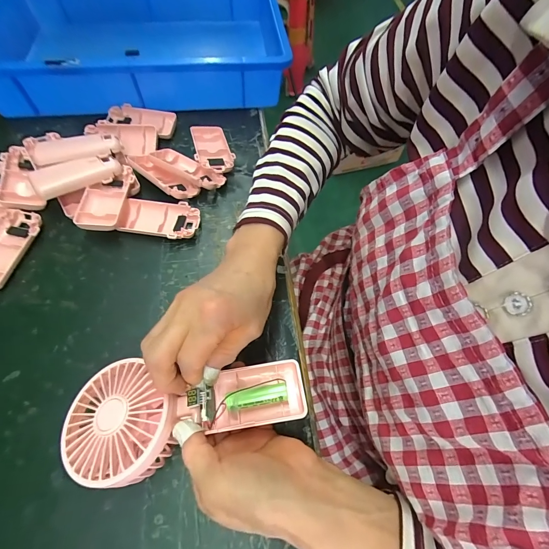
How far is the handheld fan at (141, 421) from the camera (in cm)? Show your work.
Opposite edges: (60, 457), (298, 363)
Actual size ~ 19.5 cm
Apparent size = sqrt((298 - 60)**2 + (457 - 363)**2) = 256 px
Focal length ~ 310 px
Depth = focal length * actual size / apparent size = 310 * 19.5 / 256 = 23.6 cm
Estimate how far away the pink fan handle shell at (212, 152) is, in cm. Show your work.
Opposite edges: (218, 126), (218, 172)
Actual size ~ 6.4 cm
Apparent size = 172 - 126 = 46 px
Depth = focal length * actual size / apparent size = 310 * 6.4 / 46 = 43.1 cm
